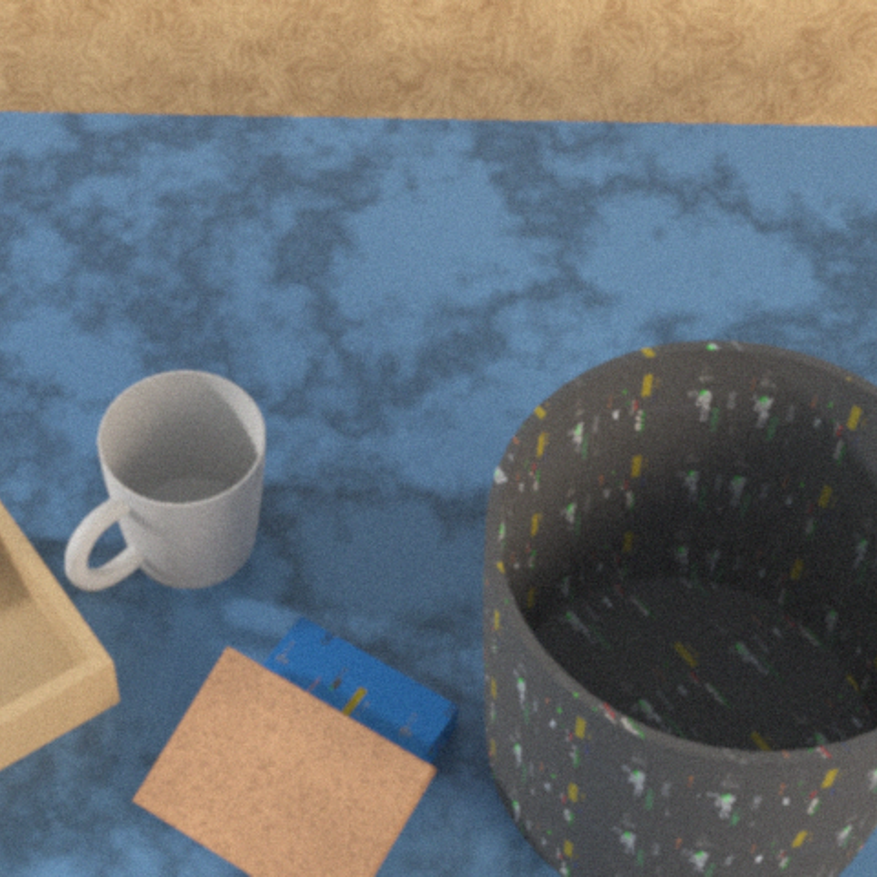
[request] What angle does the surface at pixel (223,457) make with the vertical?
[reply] about 7°
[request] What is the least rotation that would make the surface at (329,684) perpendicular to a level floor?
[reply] about 90°
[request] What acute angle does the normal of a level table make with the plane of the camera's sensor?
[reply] about 54°
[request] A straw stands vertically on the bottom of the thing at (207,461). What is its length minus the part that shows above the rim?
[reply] about 76 millimeters
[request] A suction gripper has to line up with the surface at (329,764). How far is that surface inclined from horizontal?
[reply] about 21°
